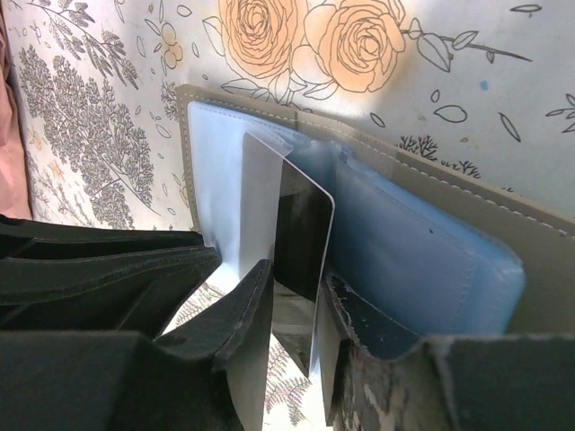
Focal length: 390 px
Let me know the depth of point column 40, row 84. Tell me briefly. About 262 mm from the camera.
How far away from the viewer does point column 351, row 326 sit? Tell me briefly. 83 mm.
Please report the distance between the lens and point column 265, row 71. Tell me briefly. That's 140 mm.
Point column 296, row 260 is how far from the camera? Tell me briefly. 136 mm or so.
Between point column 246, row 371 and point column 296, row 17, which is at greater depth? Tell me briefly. Point column 296, row 17, by depth.
